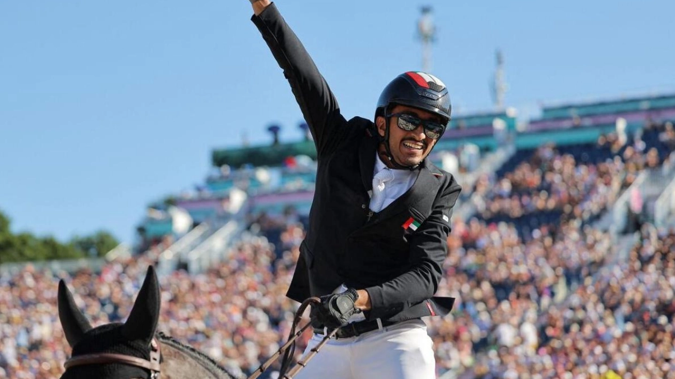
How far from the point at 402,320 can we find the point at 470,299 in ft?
56.9

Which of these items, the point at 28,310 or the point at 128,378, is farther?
the point at 28,310

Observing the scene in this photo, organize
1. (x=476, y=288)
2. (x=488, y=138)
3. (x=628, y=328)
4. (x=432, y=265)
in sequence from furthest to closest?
(x=488, y=138), (x=476, y=288), (x=628, y=328), (x=432, y=265)

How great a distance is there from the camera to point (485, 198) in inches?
1211

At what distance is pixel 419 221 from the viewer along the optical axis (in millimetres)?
4652

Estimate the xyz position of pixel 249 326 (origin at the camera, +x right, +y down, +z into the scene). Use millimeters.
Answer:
(-1951, 3018, 23860)

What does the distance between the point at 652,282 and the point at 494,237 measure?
6523 millimetres

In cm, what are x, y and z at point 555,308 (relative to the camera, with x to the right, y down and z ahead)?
(407, 223, 2016)

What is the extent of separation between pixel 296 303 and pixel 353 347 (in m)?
20.2

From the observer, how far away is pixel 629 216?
26.5 meters

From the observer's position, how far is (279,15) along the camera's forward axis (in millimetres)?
4633

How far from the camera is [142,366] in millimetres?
3760

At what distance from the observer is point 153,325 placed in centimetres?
376

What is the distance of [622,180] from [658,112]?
9.65m

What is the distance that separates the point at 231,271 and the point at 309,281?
2536 centimetres

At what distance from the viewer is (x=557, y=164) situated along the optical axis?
3016 centimetres

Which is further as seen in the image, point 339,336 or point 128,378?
point 339,336

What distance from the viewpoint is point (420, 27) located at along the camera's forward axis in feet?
166

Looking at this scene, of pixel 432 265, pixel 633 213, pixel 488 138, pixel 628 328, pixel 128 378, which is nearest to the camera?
pixel 128 378

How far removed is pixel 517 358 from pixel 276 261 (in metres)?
14.0

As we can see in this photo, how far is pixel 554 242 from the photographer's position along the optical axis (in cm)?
2463

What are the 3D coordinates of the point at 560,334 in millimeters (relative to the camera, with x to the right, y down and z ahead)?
(3833, 2496, 18563)

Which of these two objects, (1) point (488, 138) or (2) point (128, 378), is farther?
(1) point (488, 138)
